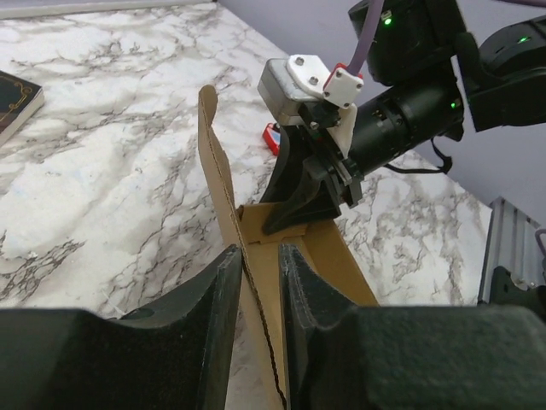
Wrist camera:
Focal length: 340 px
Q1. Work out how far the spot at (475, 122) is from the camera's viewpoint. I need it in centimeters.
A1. 24.7 centimeters.

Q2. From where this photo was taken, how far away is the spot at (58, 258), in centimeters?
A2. I'd estimate 27.5 centimeters.

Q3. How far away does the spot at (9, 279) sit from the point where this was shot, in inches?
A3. 9.9 inches.

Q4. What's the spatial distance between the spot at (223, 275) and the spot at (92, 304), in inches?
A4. Around 8.4 inches, point to point.

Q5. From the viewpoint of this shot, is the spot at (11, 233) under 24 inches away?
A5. Yes.

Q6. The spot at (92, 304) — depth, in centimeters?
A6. The camera is 26.4 centimeters from the spot at (92, 304).

